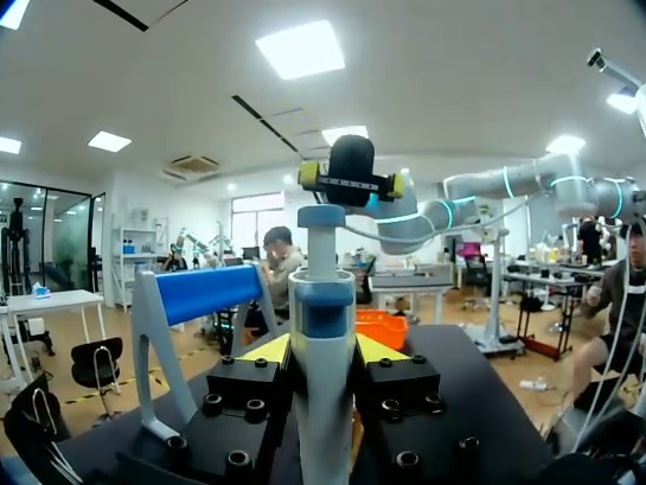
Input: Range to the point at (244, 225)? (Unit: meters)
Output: 6.227 meters
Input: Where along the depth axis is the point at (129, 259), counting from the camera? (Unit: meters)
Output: 3.538 meters
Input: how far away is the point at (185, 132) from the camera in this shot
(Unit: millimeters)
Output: 2728 millimeters
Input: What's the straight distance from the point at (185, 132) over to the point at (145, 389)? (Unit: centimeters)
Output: 336.1 centimeters
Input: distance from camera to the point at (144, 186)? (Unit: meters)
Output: 4.005 meters
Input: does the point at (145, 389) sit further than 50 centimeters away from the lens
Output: no
